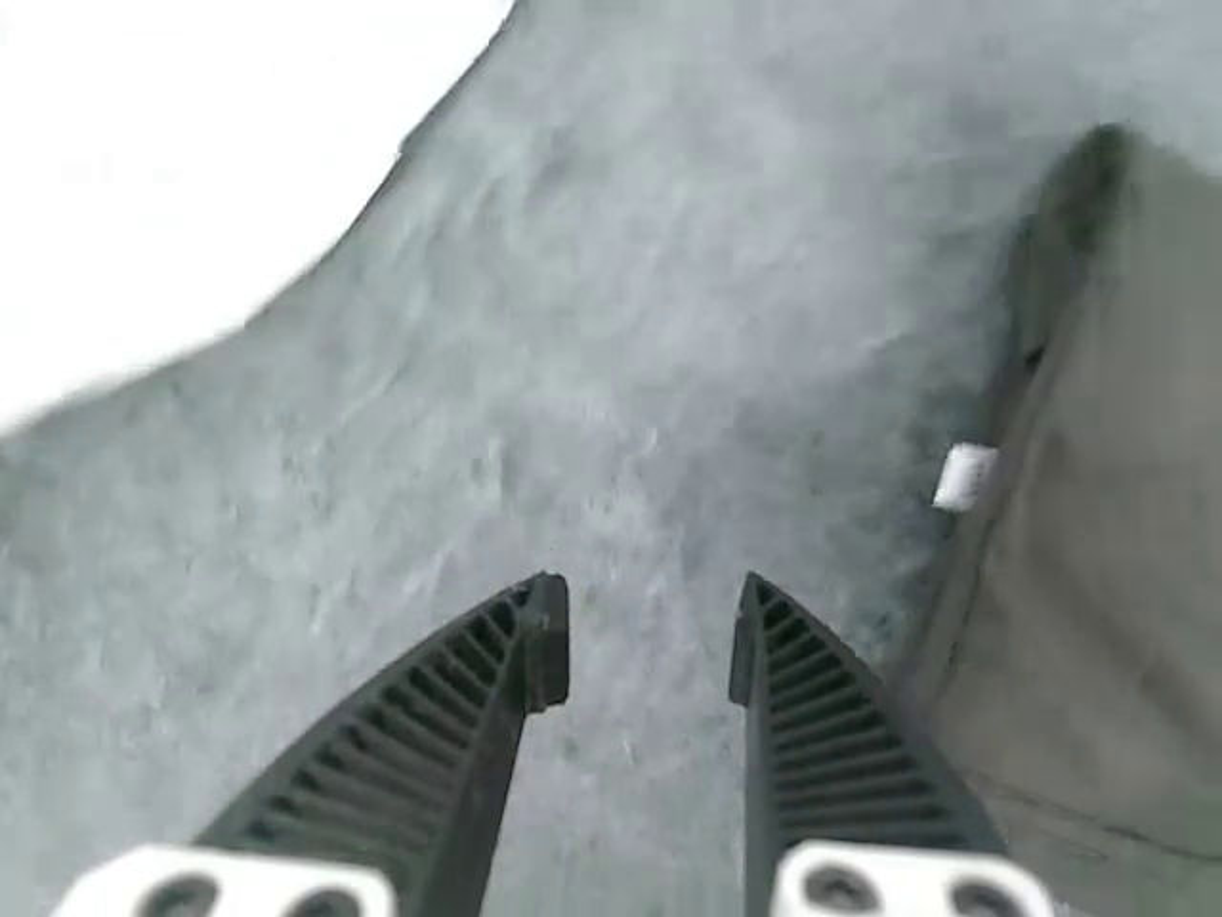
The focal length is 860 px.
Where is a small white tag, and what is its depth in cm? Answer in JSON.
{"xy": [965, 476], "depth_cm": 20.0}
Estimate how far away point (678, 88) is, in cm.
19.9
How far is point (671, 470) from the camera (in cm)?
20.3
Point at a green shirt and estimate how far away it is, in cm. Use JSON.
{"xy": [1127, 575], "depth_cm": 19.5}
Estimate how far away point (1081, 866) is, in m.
0.187
